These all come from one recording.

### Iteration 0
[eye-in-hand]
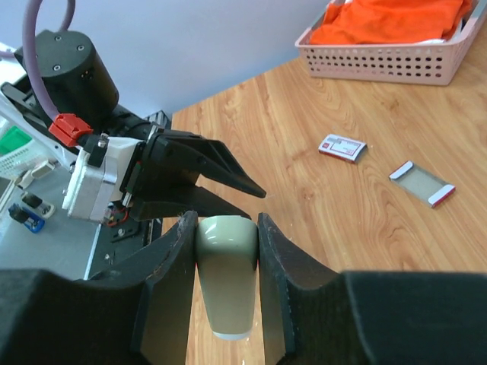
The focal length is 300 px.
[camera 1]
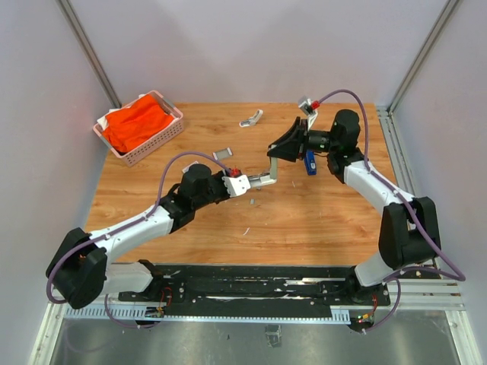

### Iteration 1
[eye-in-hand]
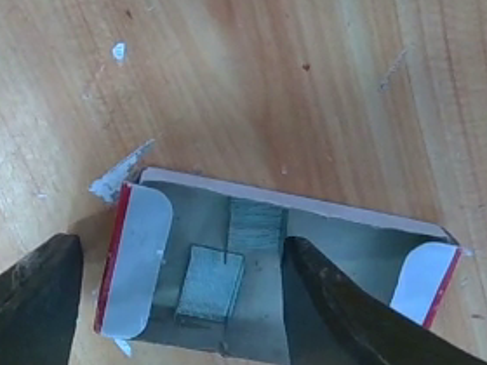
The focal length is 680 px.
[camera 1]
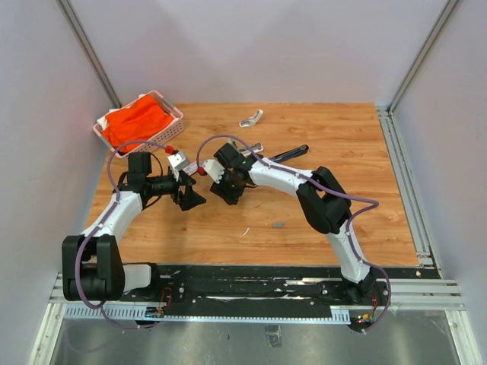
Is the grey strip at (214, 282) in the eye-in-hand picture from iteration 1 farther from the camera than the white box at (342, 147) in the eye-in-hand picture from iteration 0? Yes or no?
No.
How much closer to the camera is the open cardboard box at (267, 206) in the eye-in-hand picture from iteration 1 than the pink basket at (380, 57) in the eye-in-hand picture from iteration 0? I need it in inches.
14.6 inches.
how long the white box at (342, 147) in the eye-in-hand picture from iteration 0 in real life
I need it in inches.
Approximately 2.7 inches.
